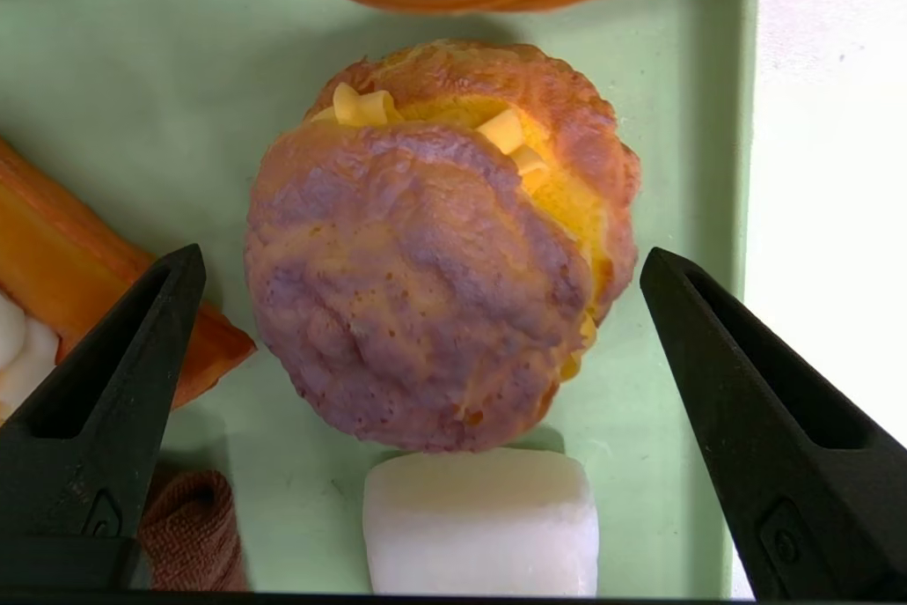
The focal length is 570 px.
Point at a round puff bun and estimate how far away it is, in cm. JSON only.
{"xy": [439, 267], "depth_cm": 8.2}
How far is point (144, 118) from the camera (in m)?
0.132
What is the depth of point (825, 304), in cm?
14.4
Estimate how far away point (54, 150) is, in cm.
13.6
